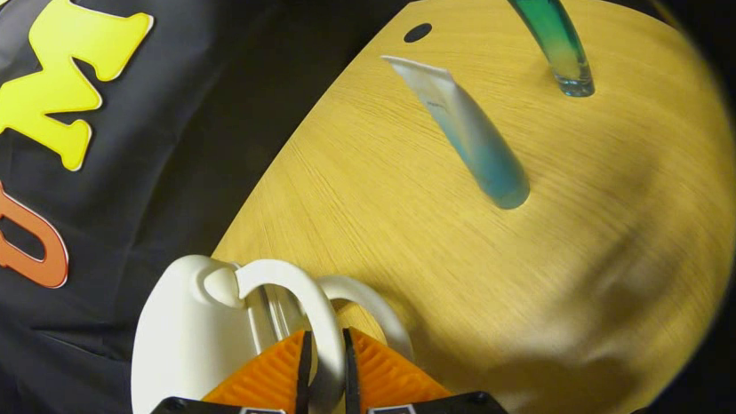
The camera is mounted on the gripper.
Does the camera see pixel [204, 186] from a shorter distance than pixel [135, 119]? Reply YES or NO.

NO.

Give me the depth of pixel [340, 17].

It's roughly 384 mm from the lens.

Where along the depth axis is pixel [170, 196], counting from the camera?

It's 420 mm away.

How far is pixel [135, 119] located from pixel [170, 196]?

177 mm or so.

How much distance lies between pixel [388, 385] and pixel [340, 17], point to point?

approx 540 mm

If you stretched a string from pixel [382, 122] straight to pixel [204, 186], how long would it be?

342 mm

